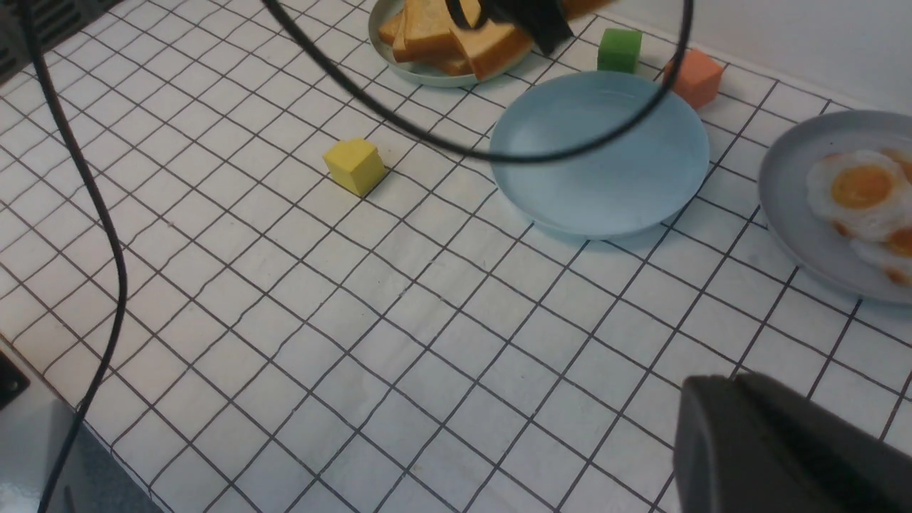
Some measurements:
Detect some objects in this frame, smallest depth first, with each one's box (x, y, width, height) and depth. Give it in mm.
1. fried egg: [807, 150, 105, 92]; 503 mm
2. gray plate: [758, 111, 154, 194]; 507 mm
3. light blue plate: [490, 71, 219, 168]; 559 mm
4. yellow block: [323, 139, 63, 58]; 563 mm
5. orange block: [665, 50, 58, 59]; 572 mm
6. green block: [597, 28, 46, 45]; 605 mm
7. bread slice: [378, 11, 25, 35]; 680 mm

